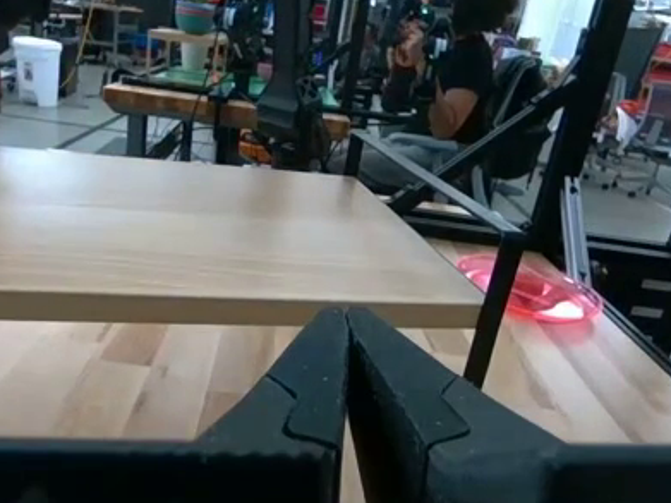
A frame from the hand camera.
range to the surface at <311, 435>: 5.9 centimeters
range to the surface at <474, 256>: 72.0 centimeters
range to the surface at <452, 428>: 6.2 centimeters
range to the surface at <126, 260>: 22.2 centimeters
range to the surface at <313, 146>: 71.6 centimeters
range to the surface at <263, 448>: 5.6 centimeters
